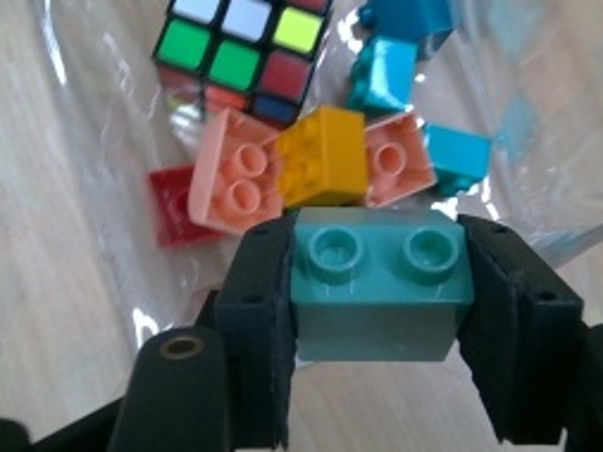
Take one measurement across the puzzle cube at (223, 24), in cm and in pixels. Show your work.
Real size ≈ 5.4 cm
Edges: (170, 7), (315, 55)
Size in pixels = √((315 − 170)² + (55 − 7)²) = 153 px
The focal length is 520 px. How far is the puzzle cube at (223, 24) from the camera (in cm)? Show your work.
Depth = focal length × real size ÷ size in pixels = 520 × 5.4 ÷ 153 = 18.4 cm
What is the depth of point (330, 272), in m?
0.09
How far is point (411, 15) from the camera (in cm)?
23.2
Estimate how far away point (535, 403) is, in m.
0.08
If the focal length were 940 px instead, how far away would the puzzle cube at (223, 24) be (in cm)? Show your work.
Depth = focal length × real size ÷ size in pixels = 940 × 5.4 ÷ 153 = 33.2 cm
